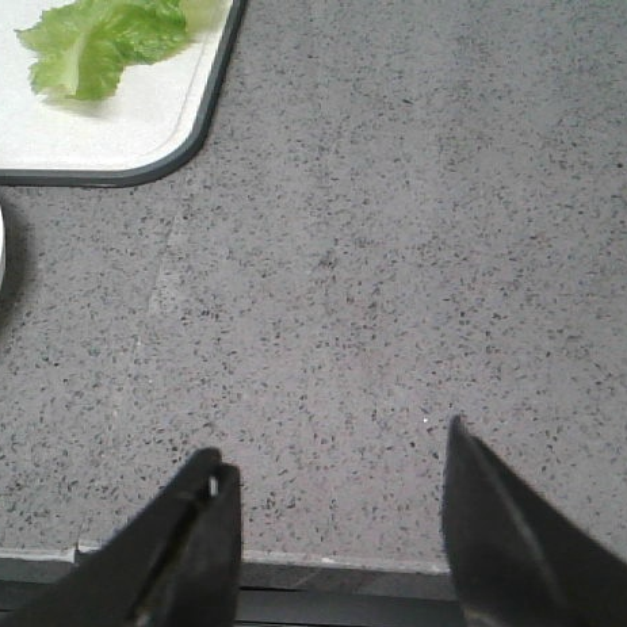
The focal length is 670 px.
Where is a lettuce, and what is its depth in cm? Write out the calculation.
Position in the image: (83, 41)
Edge pixels: (31, 50), (178, 50)
Span in pixels = 178 - 31 = 147 px
Actual span ≈ 9.4 cm
Distance = focal length · actual span / span in pixels = 670 · 9.4 / 147 = 42.8 cm
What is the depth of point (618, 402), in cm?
27.6
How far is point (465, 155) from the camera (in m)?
0.37
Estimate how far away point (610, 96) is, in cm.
39.3
